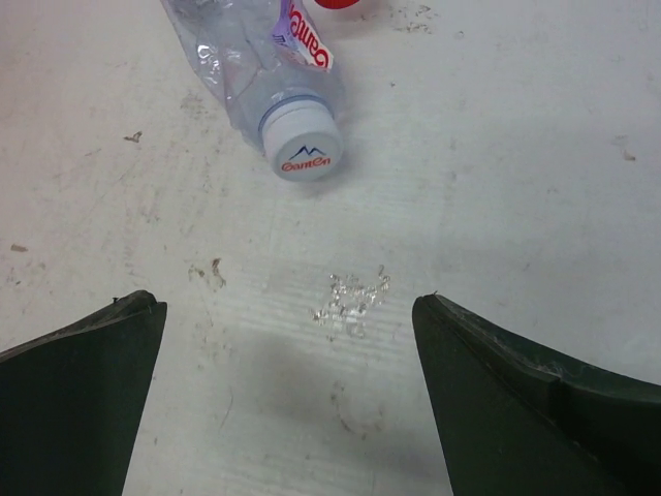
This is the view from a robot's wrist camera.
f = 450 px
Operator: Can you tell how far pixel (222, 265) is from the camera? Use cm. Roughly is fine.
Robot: 21 centimetres.
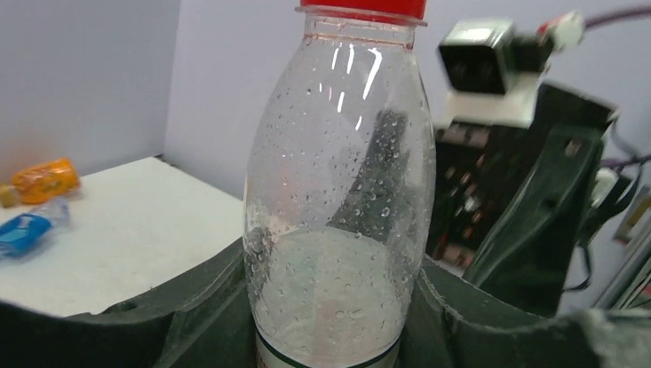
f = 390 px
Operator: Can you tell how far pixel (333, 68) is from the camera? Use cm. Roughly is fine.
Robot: 8 centimetres.
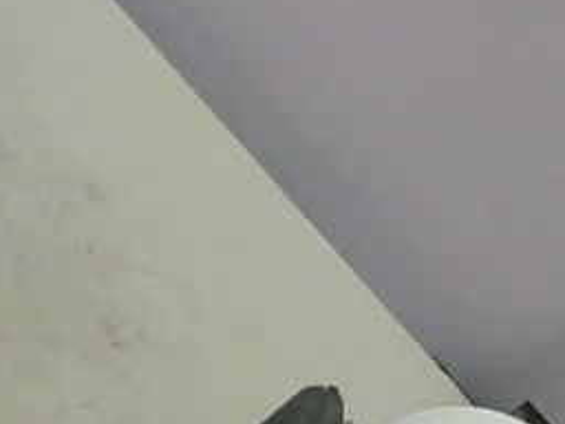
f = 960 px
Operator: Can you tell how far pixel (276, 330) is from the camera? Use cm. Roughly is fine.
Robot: 73 centimetres.
